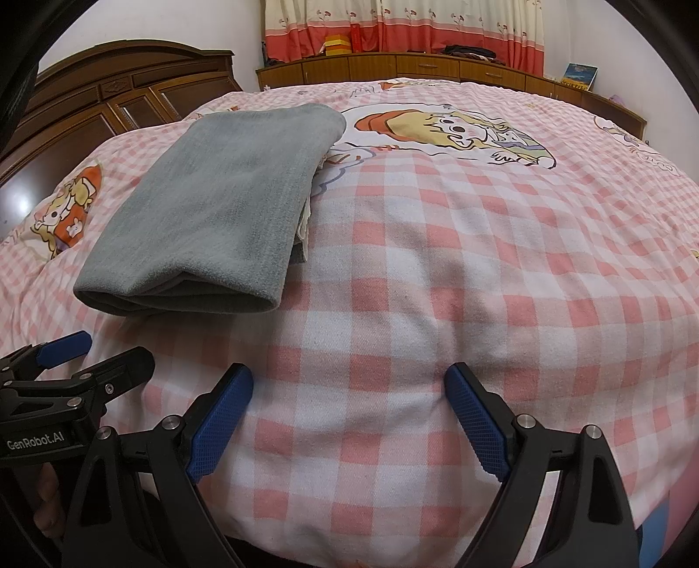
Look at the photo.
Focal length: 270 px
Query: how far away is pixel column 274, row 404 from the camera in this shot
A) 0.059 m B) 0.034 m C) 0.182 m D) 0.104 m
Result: D) 0.104 m
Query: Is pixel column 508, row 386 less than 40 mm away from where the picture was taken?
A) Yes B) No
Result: B) No
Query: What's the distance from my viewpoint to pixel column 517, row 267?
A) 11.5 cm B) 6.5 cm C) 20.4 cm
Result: A) 11.5 cm
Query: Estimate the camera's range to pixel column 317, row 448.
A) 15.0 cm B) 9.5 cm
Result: B) 9.5 cm
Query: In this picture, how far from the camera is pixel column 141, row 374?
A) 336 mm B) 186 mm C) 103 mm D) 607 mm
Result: C) 103 mm
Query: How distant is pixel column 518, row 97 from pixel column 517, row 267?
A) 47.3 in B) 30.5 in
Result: B) 30.5 in
